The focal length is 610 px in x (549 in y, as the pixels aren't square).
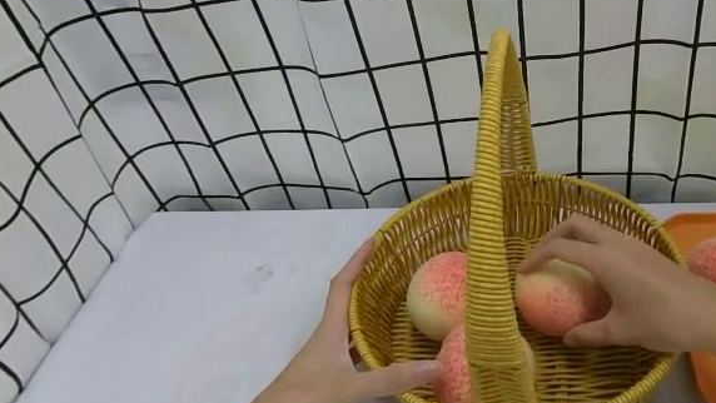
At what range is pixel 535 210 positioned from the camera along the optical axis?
1.808ft

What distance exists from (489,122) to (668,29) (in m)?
0.304

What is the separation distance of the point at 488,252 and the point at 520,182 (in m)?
0.279

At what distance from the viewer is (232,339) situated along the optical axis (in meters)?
0.573

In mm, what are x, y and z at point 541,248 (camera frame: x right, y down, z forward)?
(135, 39, 445)

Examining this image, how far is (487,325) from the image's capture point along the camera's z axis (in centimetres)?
29.1

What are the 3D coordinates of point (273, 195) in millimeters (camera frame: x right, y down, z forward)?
(-96, -9, 743)

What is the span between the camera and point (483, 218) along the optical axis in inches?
10.88

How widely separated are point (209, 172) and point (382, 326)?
315 millimetres

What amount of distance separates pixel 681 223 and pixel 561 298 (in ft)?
0.576

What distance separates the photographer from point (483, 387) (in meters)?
0.333

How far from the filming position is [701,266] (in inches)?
17.56

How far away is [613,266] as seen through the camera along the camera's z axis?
0.391 metres

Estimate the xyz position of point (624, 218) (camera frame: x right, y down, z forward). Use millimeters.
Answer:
(222, 17, 489)

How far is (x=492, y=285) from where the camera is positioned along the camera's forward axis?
284 millimetres

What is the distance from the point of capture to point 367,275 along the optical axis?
505 mm
